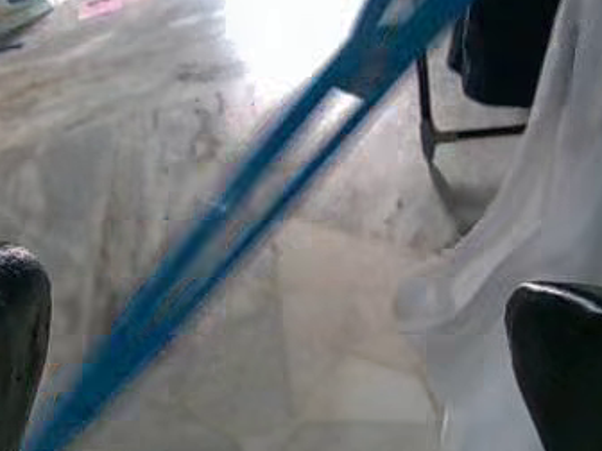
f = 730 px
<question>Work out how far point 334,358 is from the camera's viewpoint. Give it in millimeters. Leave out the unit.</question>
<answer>994</answer>
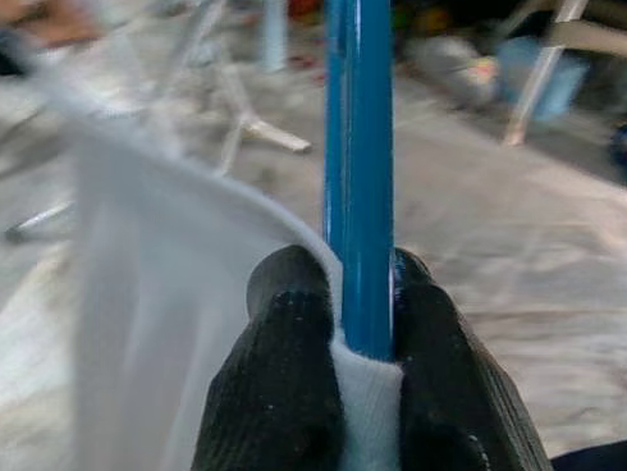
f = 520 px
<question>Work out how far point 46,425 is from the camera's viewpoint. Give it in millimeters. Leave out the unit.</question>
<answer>856</answer>
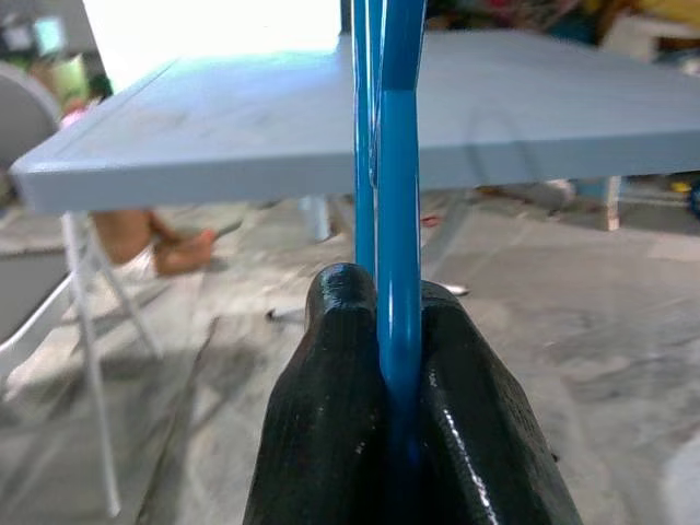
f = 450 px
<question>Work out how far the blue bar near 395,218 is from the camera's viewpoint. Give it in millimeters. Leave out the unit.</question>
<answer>67</answer>
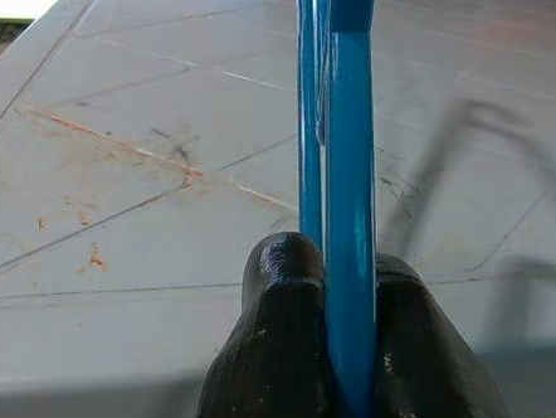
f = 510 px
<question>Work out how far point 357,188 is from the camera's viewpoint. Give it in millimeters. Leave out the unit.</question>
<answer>68</answer>
